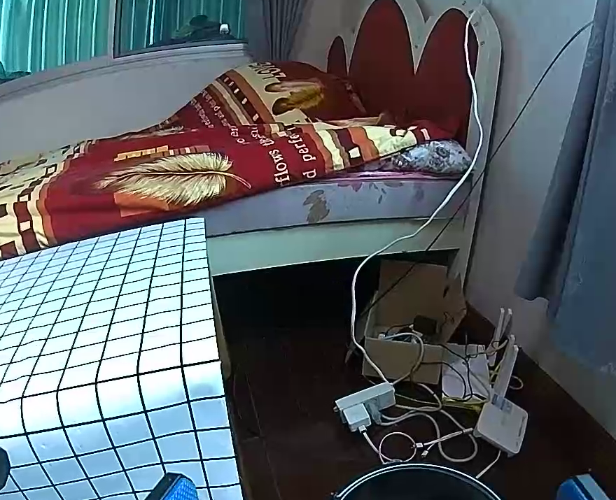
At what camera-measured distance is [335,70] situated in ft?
6.970

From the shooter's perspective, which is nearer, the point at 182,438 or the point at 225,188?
the point at 182,438

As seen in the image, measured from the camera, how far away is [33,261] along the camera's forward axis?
72.7 centimetres

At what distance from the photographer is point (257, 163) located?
0.948m

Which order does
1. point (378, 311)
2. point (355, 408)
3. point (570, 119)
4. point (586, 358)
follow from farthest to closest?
1. point (378, 311)
2. point (355, 408)
3. point (570, 119)
4. point (586, 358)

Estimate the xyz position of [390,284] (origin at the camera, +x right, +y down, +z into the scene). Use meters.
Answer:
(0.236, 0.099, 1.219)

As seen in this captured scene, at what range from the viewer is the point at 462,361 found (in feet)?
3.378

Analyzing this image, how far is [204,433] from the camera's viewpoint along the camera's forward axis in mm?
410

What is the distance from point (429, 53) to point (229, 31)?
4.832ft

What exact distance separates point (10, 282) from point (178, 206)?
38.3cm

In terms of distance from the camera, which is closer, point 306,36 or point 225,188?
point 225,188

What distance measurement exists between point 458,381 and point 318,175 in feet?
1.952

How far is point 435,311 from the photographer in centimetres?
119.1

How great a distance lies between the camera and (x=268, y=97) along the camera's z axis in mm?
1662

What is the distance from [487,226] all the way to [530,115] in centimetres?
34.7

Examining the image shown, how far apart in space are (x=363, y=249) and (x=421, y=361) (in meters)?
0.320

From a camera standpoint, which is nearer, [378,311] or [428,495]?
[428,495]

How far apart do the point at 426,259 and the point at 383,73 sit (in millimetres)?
800

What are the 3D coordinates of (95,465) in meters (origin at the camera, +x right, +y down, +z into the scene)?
(-0.239, 0.211, 0.378)

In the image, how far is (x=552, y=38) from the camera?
0.816m

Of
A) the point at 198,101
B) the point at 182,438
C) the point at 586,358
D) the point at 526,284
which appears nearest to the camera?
the point at 182,438

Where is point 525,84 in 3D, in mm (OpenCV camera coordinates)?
(514, -450, 933)

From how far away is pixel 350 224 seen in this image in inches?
41.54
